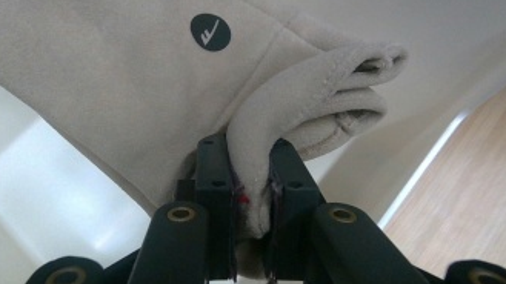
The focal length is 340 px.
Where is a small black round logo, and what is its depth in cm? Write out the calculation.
Location: (209, 28)
Opposite edges: (191, 33), (229, 33)
Apparent size = 229 − 191 = 38 px
True size ≈ 1.7 cm
Depth = focal length × true size / apparent size = 340 × 1.7 / 38 = 15.2 cm
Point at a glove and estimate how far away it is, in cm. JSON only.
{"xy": [157, 56], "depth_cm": 13.6}
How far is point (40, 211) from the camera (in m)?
0.228
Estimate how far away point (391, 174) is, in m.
0.217
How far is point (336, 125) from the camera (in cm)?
11.7
